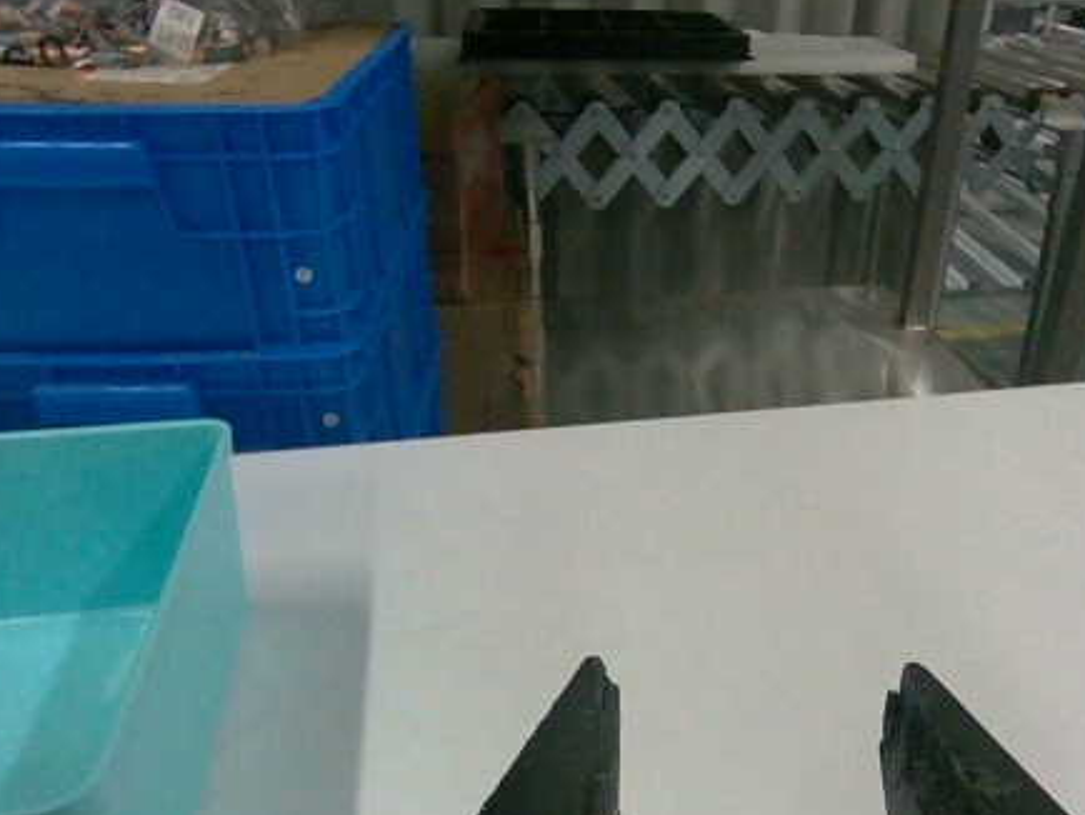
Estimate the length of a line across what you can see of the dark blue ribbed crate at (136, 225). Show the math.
Physical span ≈ 15.7 cm
Edge pixels: (121, 106), (152, 352)
Apparent span = √((152 − 121)² + (352 − 106)²) = 248 px
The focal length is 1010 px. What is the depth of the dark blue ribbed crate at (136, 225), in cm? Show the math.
Depth = focal length × physical span ÷ apparent span = 1010 × 15.7 ÷ 248 = 63.9 cm
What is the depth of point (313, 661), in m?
0.480
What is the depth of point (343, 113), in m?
0.640
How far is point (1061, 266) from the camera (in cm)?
111.6
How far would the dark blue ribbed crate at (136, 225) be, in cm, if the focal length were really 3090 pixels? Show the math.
Depth = focal length × physical span ÷ apparent span = 3090 × 15.7 ÷ 248 = 195.6 cm
